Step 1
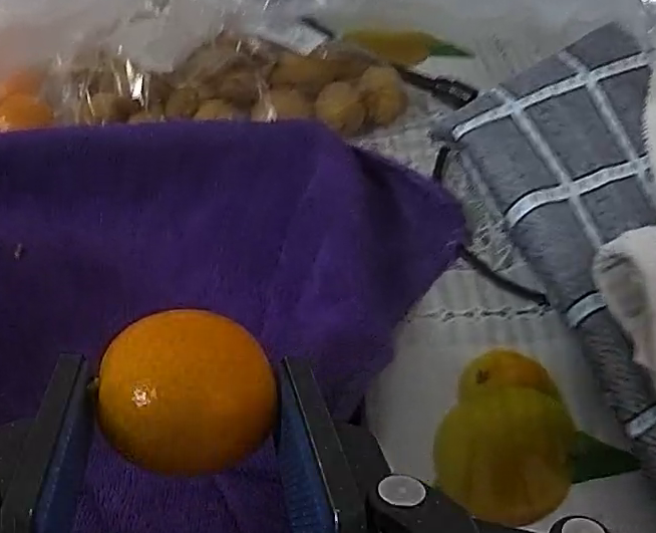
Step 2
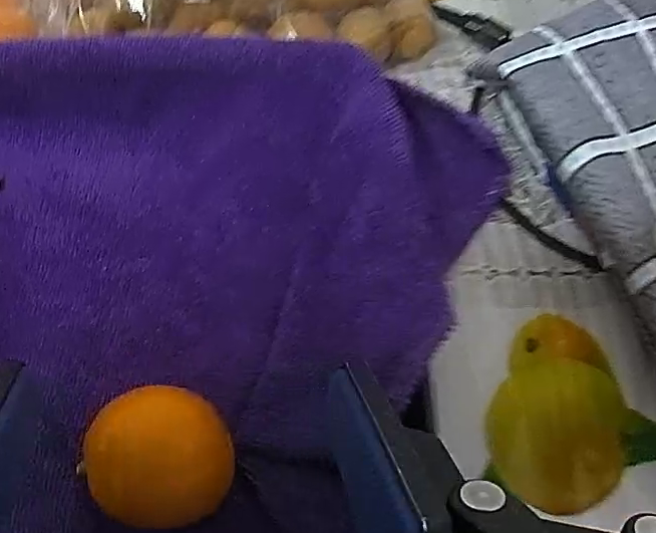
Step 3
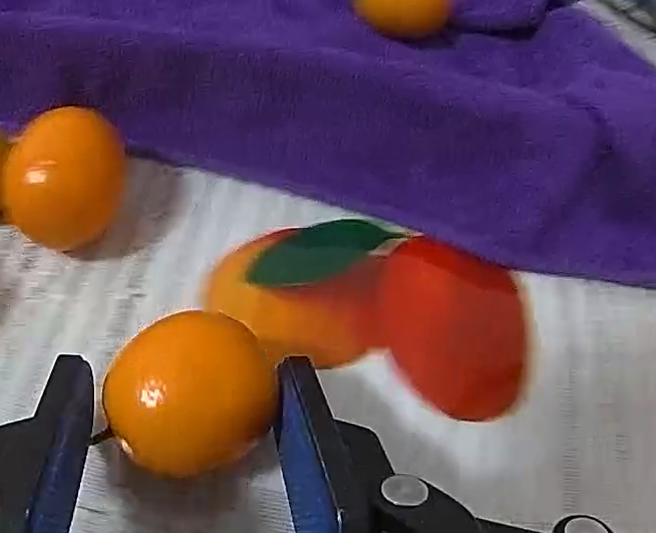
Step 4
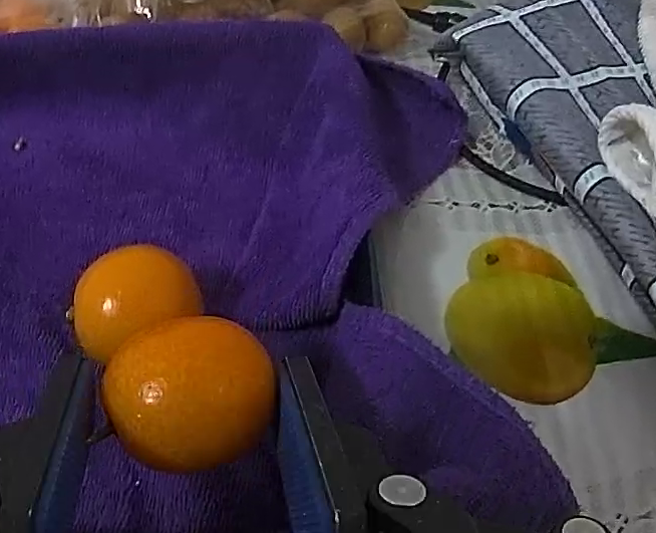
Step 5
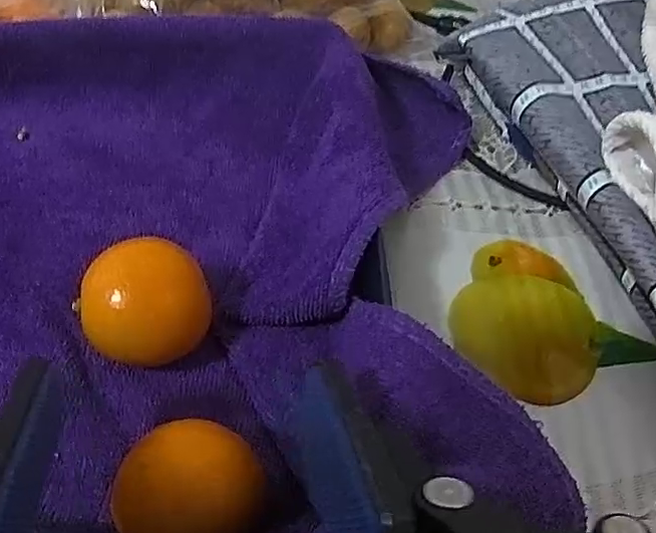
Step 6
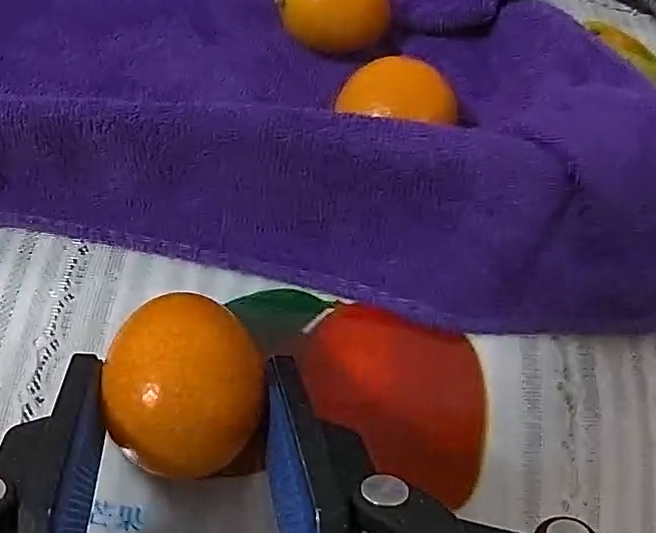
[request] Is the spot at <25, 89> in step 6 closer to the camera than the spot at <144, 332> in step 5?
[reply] No
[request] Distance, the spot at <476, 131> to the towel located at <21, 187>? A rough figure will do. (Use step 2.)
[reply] 0.16 m
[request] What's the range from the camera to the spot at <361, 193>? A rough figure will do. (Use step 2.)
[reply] 0.17 m
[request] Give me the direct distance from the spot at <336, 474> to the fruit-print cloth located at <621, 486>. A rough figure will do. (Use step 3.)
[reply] 0.09 m
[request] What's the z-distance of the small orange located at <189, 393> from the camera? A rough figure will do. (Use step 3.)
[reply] 0.10 m
